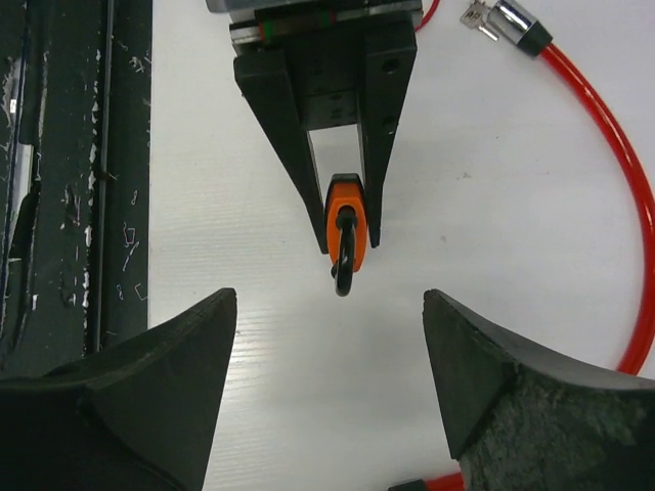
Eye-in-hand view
The padlock at pixel (346, 220) is at a depth of 19.0 centimeters.
The depth at the point at (140, 393) is 7.4 centimeters.
The distance between the lens and the point at (513, 51) is 37.6 centimeters.
The point at (566, 86) sits 37.2 centimeters from the camera.
Measured in 3D, the distance from the point at (235, 439) to the padlock at pixel (346, 220) is 19.6 centimeters.
In camera coordinates, the point at (235, 439) has a depth of 28.8 centimeters.
